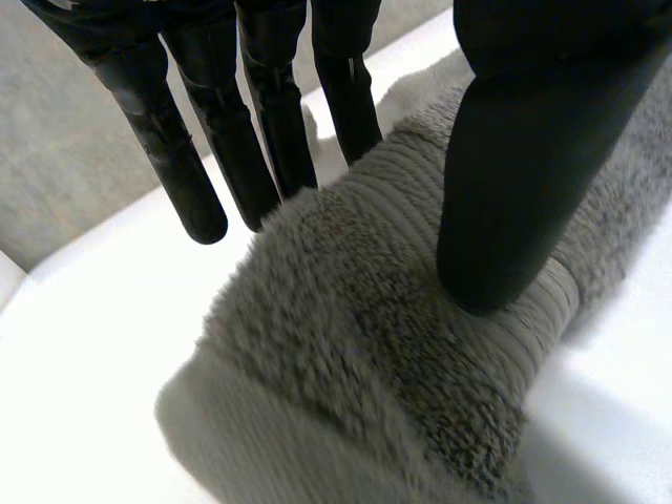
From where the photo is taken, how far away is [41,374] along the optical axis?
14.38 inches

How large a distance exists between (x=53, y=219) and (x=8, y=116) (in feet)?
0.488

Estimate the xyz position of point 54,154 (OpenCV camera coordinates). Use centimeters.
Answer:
(-40.4, -14.4, 58.3)

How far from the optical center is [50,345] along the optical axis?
0.398 metres

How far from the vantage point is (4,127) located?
0.551 metres

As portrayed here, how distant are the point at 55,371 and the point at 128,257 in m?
0.162

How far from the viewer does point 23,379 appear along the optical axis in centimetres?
37.0

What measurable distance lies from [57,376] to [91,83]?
42.0 cm

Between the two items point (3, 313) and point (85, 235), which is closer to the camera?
point (3, 313)

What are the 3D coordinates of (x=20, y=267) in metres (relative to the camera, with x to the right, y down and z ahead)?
(-0.472, 0.018, 0.609)

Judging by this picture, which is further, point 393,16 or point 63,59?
point 393,16

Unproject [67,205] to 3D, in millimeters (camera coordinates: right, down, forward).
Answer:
(-403, -75, 612)

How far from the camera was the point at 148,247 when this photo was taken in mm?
484

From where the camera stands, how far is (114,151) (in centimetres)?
61.1

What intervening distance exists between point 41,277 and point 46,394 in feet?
0.945

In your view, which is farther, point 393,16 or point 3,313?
point 393,16

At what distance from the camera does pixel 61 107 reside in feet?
1.861

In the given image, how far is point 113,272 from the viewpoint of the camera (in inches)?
18.57

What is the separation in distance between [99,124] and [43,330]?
0.315 meters

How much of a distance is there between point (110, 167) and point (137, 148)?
1.89 inches

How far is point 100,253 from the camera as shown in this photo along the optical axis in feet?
1.767
